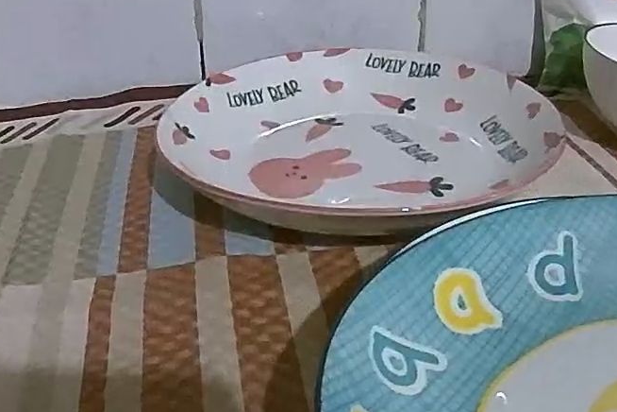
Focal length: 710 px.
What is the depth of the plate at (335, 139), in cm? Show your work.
True size ~ 19.6 cm
Opposite edges: (158, 128), (557, 156)
Size in pixels = sqrt((557 - 158)**2 + (156 - 128)**2) = 400 px
Distance from the camera = focal length * true size / size in pixels = 710 * 19.6 / 400 = 34.8 cm
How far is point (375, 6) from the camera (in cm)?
45.1
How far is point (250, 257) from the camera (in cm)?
29.5
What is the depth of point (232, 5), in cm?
42.7
